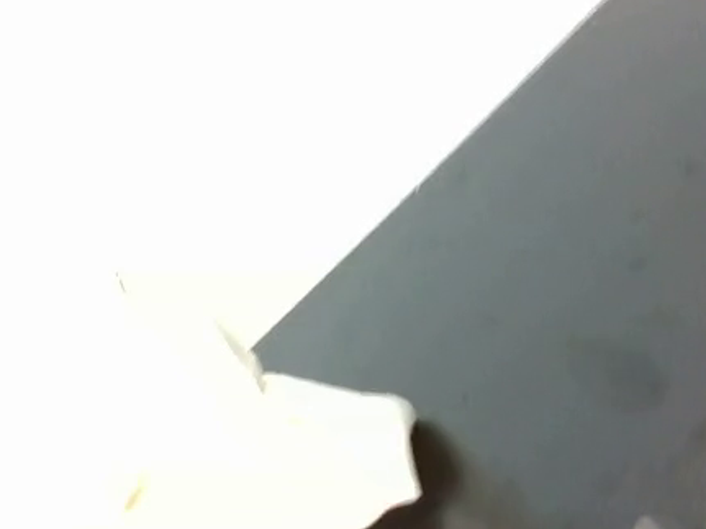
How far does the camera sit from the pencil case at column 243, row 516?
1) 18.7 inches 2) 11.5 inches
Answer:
1) 18.7 inches
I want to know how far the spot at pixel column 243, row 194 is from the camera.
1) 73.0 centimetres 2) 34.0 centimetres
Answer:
1) 73.0 centimetres
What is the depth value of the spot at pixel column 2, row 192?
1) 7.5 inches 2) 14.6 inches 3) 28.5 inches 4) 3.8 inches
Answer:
3) 28.5 inches
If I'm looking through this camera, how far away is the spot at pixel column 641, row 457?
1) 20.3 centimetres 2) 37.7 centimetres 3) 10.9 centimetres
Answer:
2) 37.7 centimetres
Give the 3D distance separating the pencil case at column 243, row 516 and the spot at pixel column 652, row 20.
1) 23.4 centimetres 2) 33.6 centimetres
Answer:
2) 33.6 centimetres
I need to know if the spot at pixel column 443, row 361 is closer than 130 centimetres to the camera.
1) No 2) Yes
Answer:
2) Yes
